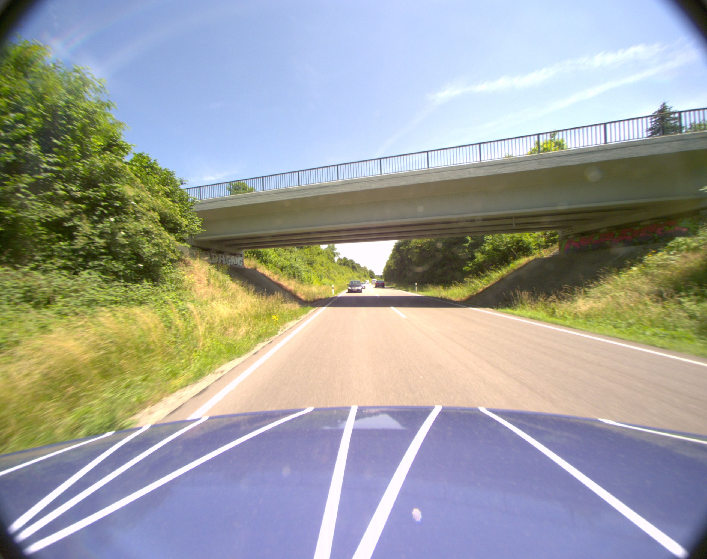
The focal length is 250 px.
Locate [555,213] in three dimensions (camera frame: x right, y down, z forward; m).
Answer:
(10.13, -3.46, 12.54)

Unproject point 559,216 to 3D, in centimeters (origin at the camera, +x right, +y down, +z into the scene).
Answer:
(1177, -379, 1429)

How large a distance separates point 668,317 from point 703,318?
1.15m

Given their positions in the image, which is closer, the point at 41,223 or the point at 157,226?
the point at 41,223

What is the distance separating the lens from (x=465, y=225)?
50.8ft

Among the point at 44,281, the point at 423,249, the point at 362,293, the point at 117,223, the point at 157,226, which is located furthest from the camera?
the point at 423,249

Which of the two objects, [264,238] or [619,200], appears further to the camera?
[264,238]

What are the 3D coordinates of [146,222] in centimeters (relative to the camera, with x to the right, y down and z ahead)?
(-790, -226, 940)

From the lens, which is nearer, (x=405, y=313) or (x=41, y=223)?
(x=41, y=223)

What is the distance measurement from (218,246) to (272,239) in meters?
6.10

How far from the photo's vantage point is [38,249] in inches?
281

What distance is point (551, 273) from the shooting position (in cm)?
1610

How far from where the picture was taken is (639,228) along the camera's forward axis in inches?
531

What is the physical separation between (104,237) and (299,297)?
17.7 m

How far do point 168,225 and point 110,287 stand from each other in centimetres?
519

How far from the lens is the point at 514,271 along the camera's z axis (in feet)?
67.3

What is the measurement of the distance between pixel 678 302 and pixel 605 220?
35.3ft

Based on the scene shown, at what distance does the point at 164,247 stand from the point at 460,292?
21752mm

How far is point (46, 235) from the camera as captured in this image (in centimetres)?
742

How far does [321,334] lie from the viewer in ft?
25.5

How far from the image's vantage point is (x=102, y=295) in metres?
7.50

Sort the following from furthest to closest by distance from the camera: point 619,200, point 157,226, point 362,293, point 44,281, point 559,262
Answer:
point 362,293, point 559,262, point 619,200, point 157,226, point 44,281

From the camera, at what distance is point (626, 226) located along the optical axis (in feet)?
48.6
